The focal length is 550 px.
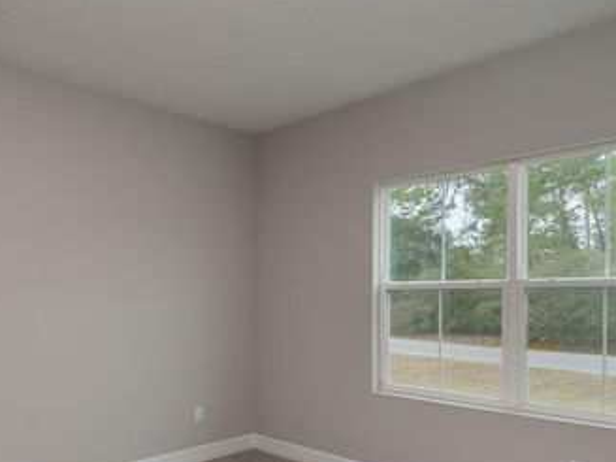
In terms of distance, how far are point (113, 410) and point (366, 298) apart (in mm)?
1898

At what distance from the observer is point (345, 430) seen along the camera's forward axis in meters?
3.93

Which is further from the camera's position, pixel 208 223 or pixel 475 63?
pixel 208 223

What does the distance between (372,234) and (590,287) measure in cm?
130

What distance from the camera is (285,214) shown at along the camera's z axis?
4487 millimetres

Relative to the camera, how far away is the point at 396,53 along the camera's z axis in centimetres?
338

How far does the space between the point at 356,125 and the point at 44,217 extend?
7.34ft

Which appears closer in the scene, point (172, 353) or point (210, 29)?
point (210, 29)

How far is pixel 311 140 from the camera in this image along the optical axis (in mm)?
4366

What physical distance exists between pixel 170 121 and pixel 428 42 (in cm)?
183

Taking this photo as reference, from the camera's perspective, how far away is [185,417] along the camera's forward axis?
3927 mm

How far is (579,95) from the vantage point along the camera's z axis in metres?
3.27

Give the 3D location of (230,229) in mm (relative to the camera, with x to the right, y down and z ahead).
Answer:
(-648, -9, 4484)

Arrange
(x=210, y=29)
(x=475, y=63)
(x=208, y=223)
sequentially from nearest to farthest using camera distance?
(x=210, y=29) < (x=475, y=63) < (x=208, y=223)

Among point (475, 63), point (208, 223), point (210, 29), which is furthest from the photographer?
point (208, 223)

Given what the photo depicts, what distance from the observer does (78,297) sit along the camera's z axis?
10.8 feet

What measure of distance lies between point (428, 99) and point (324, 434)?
94.5 inches

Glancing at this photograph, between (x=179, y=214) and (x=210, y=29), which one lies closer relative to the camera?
(x=210, y=29)

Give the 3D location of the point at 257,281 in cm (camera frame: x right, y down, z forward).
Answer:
(-45, 44, 464)

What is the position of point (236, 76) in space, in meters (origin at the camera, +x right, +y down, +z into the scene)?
(-0.47, -0.95, 3.52)

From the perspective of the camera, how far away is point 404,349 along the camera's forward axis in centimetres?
384

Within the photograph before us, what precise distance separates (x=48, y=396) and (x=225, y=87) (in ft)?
7.49

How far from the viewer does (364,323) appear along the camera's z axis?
3.93 m
